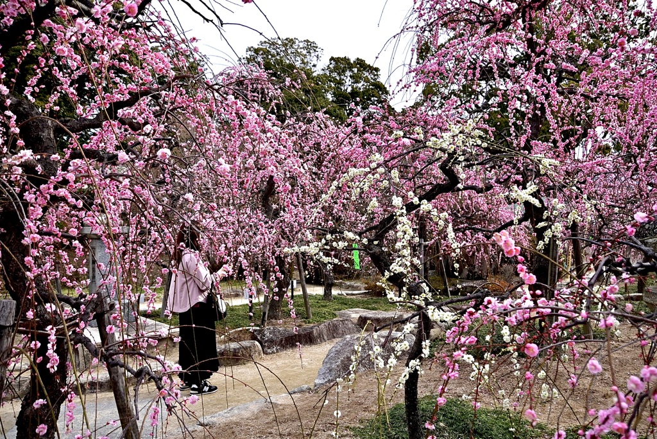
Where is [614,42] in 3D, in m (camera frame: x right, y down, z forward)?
(2.47, -1.52, 4.04)

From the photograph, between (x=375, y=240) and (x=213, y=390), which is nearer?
(x=375, y=240)

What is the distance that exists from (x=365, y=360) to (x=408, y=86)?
2926 mm

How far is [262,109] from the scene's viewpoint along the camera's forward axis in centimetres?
254

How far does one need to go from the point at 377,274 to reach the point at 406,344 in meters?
11.5

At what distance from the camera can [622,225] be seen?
5609 millimetres

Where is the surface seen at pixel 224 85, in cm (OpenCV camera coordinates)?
(-48, -61, 215)

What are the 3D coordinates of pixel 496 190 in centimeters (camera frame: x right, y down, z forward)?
(227, -39, 633)

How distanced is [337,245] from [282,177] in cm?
68

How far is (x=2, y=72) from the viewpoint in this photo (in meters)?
2.77

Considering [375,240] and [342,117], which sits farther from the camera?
[342,117]

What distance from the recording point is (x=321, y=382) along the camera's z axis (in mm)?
4609

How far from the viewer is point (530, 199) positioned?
2336 millimetres

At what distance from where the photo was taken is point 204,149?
8.39 feet

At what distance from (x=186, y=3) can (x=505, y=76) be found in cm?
521

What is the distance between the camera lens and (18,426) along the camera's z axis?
2.65 meters

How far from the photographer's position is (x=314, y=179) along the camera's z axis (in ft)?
19.3

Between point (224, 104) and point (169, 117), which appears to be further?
point (169, 117)

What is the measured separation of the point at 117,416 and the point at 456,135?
11.9 ft

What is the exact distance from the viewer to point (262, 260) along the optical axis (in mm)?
7879

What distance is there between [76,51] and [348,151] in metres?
3.29

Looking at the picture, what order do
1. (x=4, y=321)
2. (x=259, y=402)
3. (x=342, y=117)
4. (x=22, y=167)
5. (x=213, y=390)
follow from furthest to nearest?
(x=342, y=117)
(x=213, y=390)
(x=259, y=402)
(x=22, y=167)
(x=4, y=321)

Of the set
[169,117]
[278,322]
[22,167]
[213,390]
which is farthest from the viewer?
[278,322]
